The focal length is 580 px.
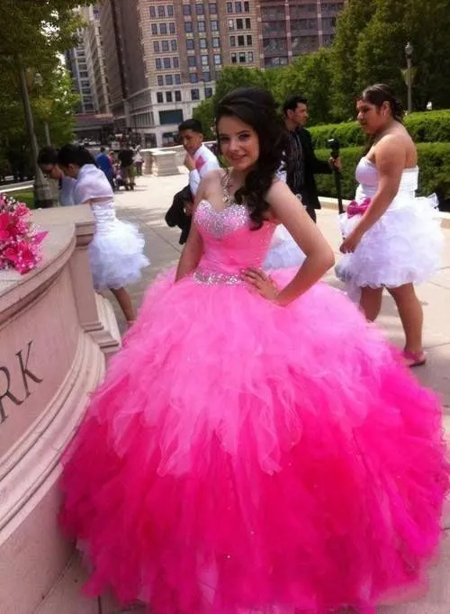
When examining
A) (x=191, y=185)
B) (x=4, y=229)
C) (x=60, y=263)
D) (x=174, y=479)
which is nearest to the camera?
(x=174, y=479)

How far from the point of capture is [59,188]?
6.04 metres

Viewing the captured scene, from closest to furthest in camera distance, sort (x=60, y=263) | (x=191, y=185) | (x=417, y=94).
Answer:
(x=60, y=263) < (x=191, y=185) < (x=417, y=94)

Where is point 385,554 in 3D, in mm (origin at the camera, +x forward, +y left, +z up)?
(2152, -595, -915)

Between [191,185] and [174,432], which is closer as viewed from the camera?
[174,432]

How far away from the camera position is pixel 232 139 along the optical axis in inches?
92.5

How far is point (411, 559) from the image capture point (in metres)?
2.27

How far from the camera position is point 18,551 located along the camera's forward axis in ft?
7.38

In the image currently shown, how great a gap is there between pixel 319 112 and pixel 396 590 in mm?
43217

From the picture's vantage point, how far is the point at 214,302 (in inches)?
98.1

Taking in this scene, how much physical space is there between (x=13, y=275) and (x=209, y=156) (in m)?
3.27

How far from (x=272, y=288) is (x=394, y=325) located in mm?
3073

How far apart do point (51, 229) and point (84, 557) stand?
81.1 inches

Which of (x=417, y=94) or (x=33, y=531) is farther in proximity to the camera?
(x=417, y=94)

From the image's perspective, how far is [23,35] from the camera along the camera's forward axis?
31.2 ft

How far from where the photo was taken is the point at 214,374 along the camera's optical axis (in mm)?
2250

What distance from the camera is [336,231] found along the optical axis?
962 centimetres

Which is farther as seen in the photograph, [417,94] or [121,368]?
[417,94]

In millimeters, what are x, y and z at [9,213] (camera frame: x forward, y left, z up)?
(2518, 934, 404)

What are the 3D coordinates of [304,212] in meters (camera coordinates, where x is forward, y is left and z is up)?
(2.35, -0.32, 0.38)

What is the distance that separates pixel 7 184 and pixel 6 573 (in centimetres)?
4557

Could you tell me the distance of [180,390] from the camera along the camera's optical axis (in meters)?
2.22

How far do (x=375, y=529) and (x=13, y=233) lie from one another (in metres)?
1.92
